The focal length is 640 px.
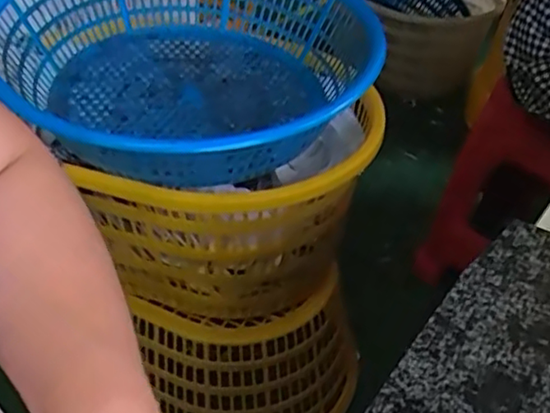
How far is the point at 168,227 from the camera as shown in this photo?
87.0 cm

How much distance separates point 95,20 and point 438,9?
4.211 ft

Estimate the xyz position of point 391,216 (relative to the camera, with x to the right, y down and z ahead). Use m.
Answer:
(0.267, 0.024, 1.458)

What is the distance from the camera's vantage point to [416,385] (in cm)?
36.1

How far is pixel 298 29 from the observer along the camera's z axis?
1.089 metres

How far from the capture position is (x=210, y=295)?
3.221ft

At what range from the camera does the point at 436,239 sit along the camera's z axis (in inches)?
54.18

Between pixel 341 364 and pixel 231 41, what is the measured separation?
0.610 meters

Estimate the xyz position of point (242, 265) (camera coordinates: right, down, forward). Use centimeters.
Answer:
(-4.6, 8.4, 92.6)

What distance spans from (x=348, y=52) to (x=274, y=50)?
165 millimetres

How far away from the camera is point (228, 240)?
88.2 centimetres

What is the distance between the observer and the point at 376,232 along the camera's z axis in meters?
1.467

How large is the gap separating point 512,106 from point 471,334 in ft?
2.673

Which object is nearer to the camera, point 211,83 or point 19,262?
point 19,262

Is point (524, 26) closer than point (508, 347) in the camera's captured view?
No

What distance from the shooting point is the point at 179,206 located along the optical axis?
0.820 m

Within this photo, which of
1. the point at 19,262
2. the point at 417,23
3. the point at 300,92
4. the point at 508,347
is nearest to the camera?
the point at 19,262

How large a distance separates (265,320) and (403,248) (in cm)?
50.3

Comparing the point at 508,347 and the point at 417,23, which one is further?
the point at 417,23

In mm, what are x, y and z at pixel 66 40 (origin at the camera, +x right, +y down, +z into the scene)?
(-323, -257, 1037)

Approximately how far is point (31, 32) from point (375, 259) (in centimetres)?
84.0

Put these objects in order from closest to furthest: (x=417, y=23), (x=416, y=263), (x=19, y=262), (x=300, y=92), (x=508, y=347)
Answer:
(x=19, y=262), (x=508, y=347), (x=300, y=92), (x=416, y=263), (x=417, y=23)

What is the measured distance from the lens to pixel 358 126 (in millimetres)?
1002
